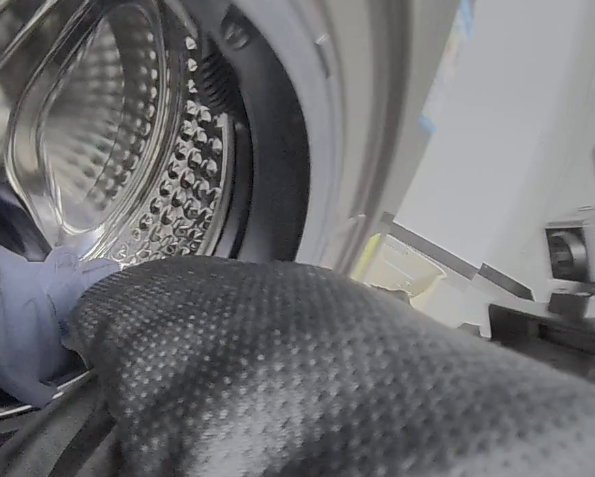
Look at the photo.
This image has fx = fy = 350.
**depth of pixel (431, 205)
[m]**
2.380 m

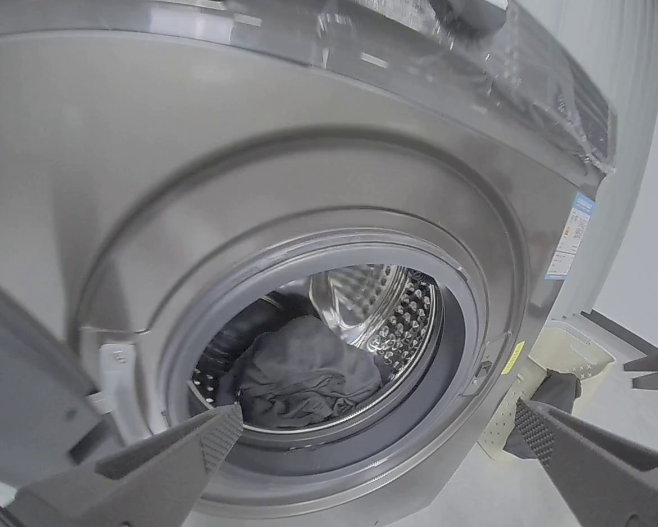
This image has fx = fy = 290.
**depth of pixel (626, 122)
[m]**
1.037 m

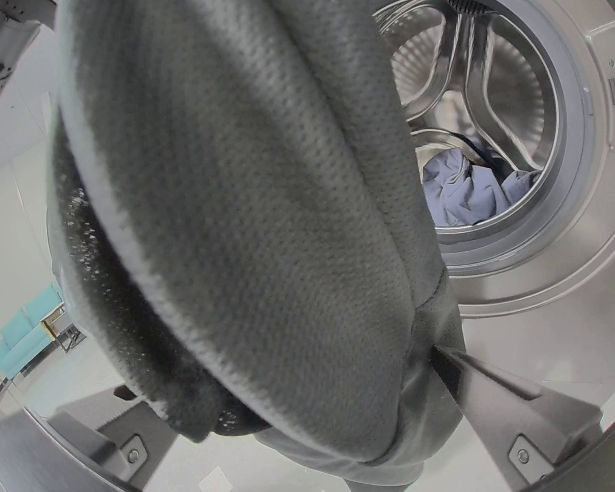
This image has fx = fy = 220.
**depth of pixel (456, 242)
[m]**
0.246 m

